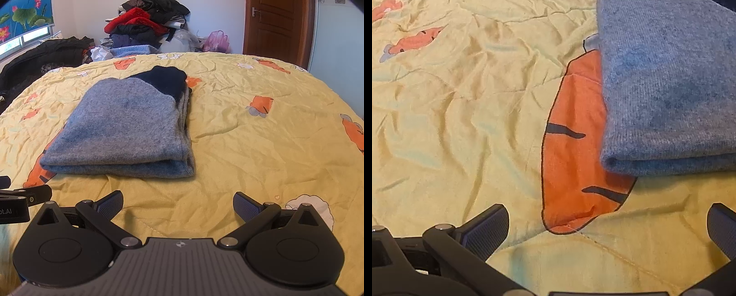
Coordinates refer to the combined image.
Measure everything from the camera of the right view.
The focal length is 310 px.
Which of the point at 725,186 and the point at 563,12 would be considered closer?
the point at 725,186

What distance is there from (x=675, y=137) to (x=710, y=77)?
67 mm

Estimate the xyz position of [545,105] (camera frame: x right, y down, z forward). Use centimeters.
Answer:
(-0.7, -3.3, 24.2)

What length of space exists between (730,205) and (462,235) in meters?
0.15

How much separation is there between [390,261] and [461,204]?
0.11 metres

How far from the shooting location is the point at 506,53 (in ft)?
0.97

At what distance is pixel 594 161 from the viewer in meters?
0.20

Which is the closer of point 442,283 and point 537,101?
point 442,283

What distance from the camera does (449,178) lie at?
20.2cm

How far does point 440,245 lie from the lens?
0.09 m

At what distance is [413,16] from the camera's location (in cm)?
40.0

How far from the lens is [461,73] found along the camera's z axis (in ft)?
0.92

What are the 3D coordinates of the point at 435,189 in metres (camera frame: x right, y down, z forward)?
(-0.082, 0.028, 0.197)

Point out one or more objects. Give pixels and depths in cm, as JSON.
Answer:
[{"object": "grey-blue knit sweater", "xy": [715, 82], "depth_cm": 19.9}, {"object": "yellow carrot-print bedspread", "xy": [447, 90], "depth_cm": 26.6}]

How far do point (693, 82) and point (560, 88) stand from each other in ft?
0.36

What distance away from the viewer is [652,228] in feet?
0.54

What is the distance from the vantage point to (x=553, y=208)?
0.18m

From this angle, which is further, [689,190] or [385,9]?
[385,9]
